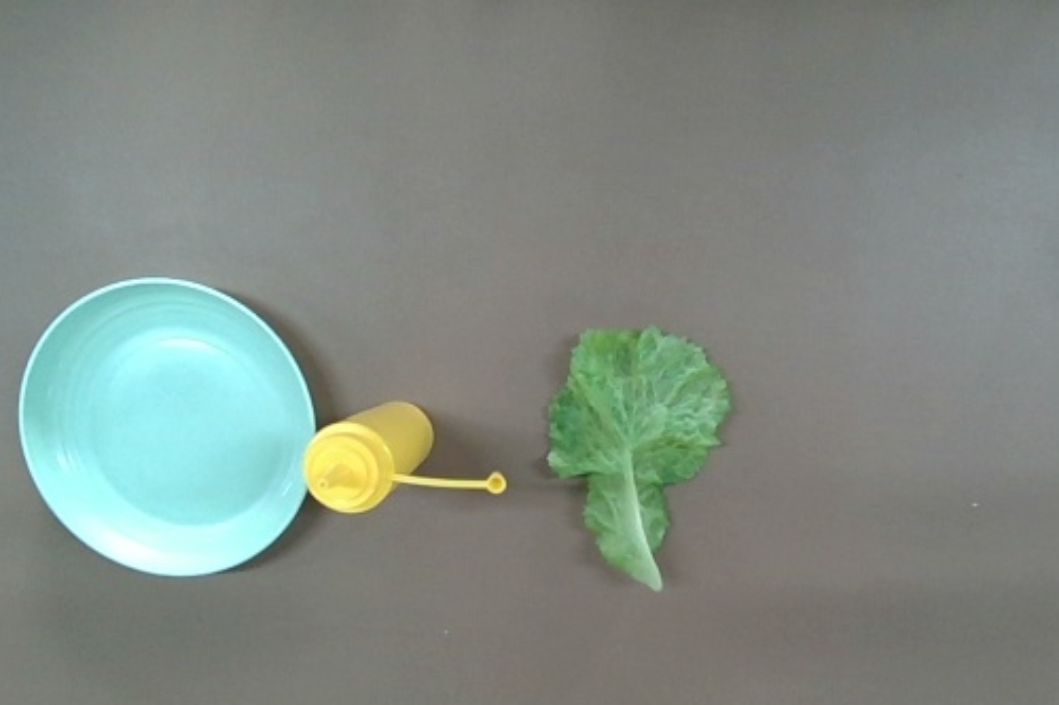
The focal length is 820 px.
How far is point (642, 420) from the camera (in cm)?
54.1
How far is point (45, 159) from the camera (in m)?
0.534
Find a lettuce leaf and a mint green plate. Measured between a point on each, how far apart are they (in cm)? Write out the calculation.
Lettuce leaf: pixel (638, 413), depth ≈ 54.1 cm
Mint green plate: pixel (168, 420), depth ≈ 55.8 cm
Offset across the image ≈ 32.0 cm
Depth offset = 55.8 - 54.1 = 1.7 cm
Straight-line distance = √(offset across the image² + depth offset²) = √(32.0² + 1.7²) = 32.0 cm
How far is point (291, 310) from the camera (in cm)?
54.9
